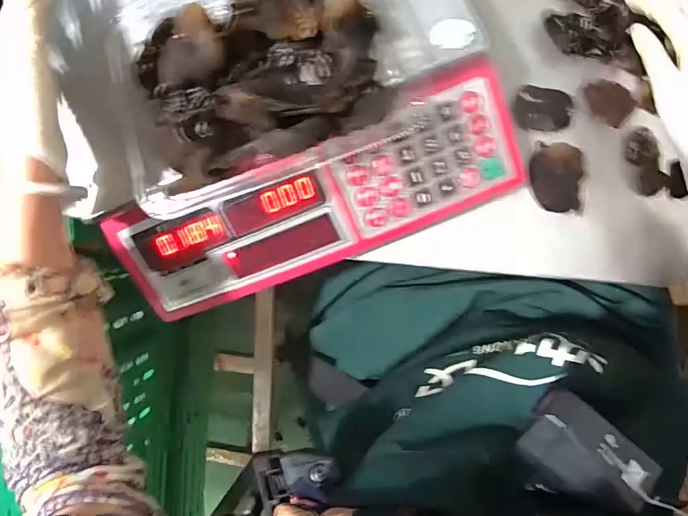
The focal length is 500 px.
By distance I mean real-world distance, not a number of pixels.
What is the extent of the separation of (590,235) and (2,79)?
0.438m

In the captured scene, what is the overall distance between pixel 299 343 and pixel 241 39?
31.7 cm

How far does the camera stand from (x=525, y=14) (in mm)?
370

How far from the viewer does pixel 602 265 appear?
0.391 m

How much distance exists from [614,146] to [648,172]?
3.8 centimetres

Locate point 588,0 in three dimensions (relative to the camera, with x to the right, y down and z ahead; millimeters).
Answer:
(213, -205, 347)

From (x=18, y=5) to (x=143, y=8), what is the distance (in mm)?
109

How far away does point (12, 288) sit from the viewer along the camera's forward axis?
0.227 metres

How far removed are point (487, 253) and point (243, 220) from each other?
197 millimetres

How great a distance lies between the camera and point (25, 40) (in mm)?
205

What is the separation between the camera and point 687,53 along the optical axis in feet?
0.811

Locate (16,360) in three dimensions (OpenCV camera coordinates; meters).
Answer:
(-0.182, 0.066, 0.239)

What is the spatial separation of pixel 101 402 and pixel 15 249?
108 millimetres

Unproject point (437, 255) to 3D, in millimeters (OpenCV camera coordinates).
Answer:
(76, -1, 406)

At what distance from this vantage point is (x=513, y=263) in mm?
403

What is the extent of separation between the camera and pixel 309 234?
0.362m

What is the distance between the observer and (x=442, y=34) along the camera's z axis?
279 millimetres

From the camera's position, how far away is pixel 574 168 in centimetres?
35.7
